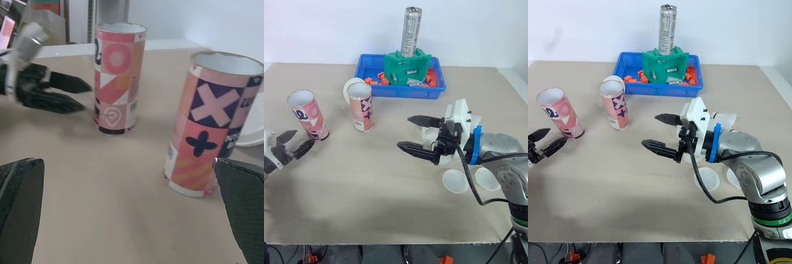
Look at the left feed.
Input: How long is it, the cross-marked tube at [210, 122]? Reply in plain English.
Output: close to 0.155m
Input: Give me the width of the cross-marked tube at [210, 122], please. Reply in plain English.
Output: roughly 0.063m
Input: The cross-marked tube at [210, 122] is how far from the camera? Reply in plain English.
Output: Approximately 0.235m.
